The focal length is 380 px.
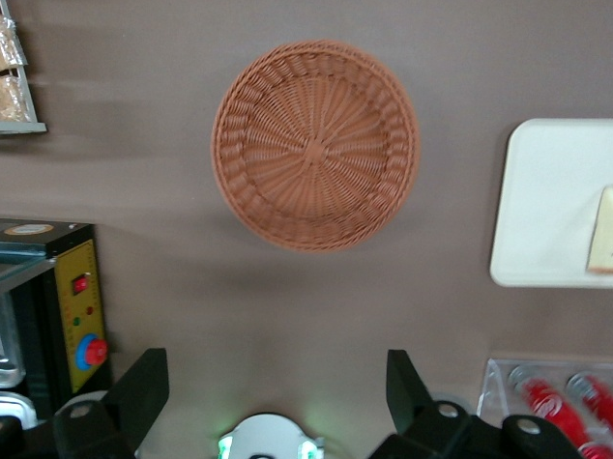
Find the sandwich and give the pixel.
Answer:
(603, 231)

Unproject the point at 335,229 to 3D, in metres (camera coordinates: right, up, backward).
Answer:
(0.046, 0.000, -0.584)

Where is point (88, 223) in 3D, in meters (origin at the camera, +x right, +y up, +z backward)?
(-0.363, 0.010, -0.624)

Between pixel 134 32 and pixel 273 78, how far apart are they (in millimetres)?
217

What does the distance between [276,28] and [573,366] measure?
29.93 inches

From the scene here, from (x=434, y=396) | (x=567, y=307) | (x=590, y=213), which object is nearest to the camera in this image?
(x=590, y=213)

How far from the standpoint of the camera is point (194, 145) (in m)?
0.587

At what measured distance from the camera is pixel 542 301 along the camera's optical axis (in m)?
0.636

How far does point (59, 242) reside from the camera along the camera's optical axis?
0.537m

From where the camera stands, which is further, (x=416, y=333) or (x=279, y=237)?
(x=416, y=333)

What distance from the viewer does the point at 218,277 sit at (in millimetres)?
645

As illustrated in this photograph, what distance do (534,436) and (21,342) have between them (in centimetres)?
63.6

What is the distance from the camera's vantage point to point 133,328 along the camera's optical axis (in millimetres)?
677

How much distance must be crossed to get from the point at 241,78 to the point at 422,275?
418 millimetres

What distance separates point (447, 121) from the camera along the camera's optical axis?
56.5cm

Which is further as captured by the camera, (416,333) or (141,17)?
(416,333)

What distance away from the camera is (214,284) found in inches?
25.56

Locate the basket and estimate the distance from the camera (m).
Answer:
(315, 143), 0.564 m

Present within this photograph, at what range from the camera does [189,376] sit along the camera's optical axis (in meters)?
0.699
